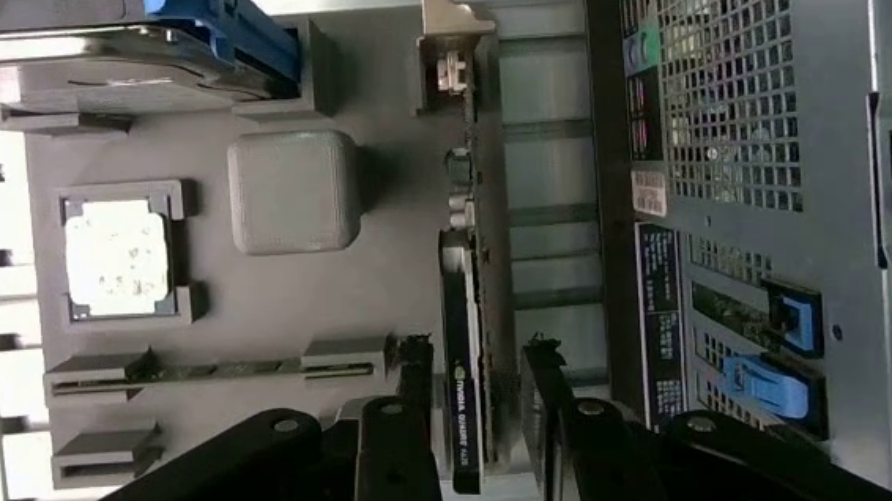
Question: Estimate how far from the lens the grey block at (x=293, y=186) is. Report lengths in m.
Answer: 0.144 m.

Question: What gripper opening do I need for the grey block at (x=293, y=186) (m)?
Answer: 0.030 m.

